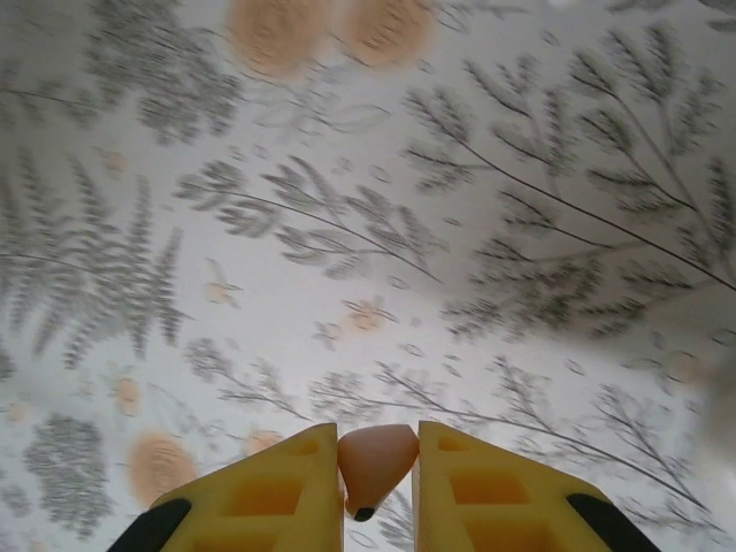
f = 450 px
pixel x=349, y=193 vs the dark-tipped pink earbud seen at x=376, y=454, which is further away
Pixel x=349, y=193
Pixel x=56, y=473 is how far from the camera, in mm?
~220 millimetres
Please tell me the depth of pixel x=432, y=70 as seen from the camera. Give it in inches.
~5.6 inches
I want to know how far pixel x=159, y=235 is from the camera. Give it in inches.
~7.3 inches
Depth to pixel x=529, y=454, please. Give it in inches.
~5.6 inches
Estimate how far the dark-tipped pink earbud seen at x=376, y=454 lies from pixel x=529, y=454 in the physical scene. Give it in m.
~0.082 metres
